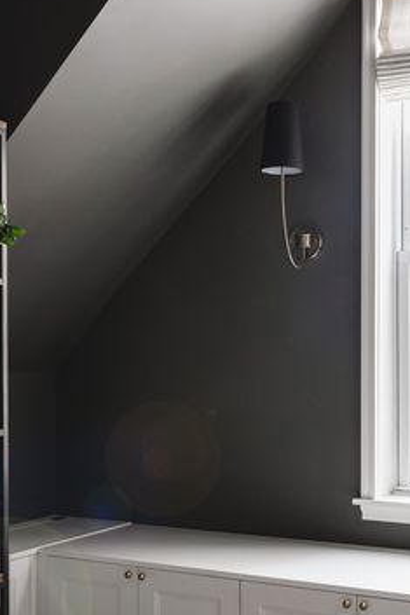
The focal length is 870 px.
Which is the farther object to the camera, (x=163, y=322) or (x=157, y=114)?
(x=163, y=322)

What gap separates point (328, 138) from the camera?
127 inches

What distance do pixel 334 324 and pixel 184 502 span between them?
0.98m

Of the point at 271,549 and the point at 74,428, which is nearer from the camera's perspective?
the point at 271,549

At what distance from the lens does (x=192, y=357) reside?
3521 mm

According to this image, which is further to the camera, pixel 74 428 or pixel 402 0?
pixel 74 428

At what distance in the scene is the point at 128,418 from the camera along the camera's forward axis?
368cm

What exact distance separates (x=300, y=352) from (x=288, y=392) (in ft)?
0.53

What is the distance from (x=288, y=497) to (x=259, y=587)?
595 millimetres

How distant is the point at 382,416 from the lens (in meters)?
3.08

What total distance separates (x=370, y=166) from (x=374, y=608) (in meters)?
1.52

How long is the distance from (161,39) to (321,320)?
3.75ft

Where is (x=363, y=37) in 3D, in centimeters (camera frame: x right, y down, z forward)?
(58, -97, 314)

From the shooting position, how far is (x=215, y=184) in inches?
137

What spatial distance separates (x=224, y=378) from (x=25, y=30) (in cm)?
147

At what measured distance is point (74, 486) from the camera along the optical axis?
381cm

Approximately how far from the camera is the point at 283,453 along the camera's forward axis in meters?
3.28

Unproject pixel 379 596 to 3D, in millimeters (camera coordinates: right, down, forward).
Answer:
(513, 851, 2486)

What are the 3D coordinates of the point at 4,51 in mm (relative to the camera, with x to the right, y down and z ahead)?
(-596, -765, 2707)

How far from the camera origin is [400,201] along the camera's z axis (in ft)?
10.4

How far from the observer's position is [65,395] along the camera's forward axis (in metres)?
3.86
